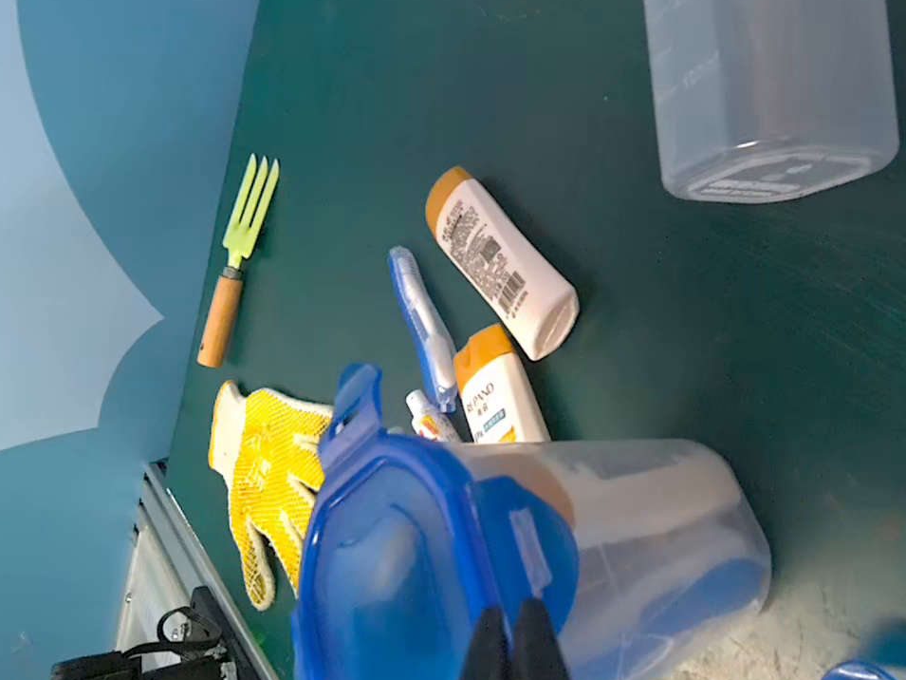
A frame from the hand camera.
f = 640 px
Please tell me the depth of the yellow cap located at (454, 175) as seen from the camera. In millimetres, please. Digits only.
368
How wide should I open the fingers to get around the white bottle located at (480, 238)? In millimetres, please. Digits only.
36
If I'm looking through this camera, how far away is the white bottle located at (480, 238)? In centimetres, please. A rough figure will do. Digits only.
34
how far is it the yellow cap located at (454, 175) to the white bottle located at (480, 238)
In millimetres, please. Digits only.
51
